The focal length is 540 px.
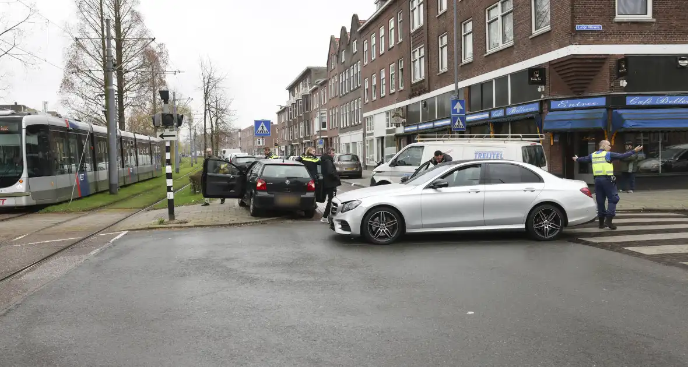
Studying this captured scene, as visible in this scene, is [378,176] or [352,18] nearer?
[378,176]

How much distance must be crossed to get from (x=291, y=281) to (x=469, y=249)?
3.37 m

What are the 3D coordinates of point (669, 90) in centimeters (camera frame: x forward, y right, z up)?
(1848, 1105, 316)

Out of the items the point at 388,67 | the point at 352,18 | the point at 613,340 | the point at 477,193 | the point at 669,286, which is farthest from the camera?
the point at 352,18

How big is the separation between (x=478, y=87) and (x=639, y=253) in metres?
17.7

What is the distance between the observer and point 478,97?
81.7ft

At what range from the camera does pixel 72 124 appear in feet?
59.3

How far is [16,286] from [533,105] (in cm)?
1759

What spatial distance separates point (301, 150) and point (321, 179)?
61326mm

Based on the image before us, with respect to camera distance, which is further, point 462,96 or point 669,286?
point 462,96

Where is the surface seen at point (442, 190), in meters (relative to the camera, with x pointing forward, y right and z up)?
(9.33, 1.68, -0.11)

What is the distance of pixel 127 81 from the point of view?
32.2 meters

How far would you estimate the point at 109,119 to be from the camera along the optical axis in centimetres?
2052

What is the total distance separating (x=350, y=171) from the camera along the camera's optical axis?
30.2m

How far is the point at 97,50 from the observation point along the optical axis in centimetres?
3067

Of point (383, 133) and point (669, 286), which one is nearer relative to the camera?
point (669, 286)

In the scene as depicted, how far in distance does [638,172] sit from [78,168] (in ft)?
61.8

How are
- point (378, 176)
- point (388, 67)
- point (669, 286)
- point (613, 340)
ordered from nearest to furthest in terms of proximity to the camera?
point (613, 340) < point (669, 286) < point (378, 176) < point (388, 67)

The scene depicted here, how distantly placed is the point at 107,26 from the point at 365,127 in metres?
24.8

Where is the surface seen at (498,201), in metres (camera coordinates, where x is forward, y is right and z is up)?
(9.38, 2.65, -0.32)

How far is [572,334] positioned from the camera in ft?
14.9

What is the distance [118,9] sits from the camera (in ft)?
99.8

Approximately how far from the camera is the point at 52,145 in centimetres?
1608
